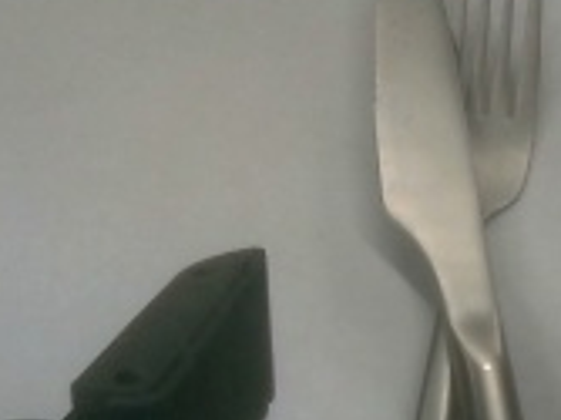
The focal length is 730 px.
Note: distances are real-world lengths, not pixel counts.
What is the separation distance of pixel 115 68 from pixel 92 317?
67mm

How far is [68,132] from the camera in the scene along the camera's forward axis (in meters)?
0.199

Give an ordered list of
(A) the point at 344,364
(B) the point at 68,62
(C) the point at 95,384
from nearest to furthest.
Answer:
(C) the point at 95,384 → (A) the point at 344,364 → (B) the point at 68,62

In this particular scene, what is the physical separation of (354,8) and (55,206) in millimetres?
89

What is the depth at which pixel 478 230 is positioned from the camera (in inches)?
5.79

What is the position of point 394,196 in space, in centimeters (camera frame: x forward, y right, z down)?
(15.2, 2.4, -0.3)

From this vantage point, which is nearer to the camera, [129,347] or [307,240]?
[129,347]

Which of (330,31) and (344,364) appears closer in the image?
(344,364)

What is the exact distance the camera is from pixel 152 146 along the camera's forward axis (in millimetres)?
191

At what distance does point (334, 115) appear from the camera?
0.182 m

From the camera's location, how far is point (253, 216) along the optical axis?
0.577 feet

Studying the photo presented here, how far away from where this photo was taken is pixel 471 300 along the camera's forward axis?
14.1 cm

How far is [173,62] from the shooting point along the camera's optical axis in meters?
0.201

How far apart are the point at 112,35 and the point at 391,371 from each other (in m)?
0.119

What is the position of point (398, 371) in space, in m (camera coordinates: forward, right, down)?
(0.152, 0.025, 0.034)

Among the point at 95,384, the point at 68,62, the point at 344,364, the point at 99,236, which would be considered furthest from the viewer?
the point at 68,62

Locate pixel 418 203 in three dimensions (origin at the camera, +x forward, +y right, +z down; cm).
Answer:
(15.1, 2.9, -0.1)

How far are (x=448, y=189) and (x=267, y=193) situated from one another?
0.046 metres

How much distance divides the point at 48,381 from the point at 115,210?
42 millimetres

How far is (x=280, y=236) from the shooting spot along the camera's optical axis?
0.172 meters

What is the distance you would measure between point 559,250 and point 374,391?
51 mm

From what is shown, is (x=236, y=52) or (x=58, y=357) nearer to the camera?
(x=58, y=357)

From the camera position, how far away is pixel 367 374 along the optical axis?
153mm
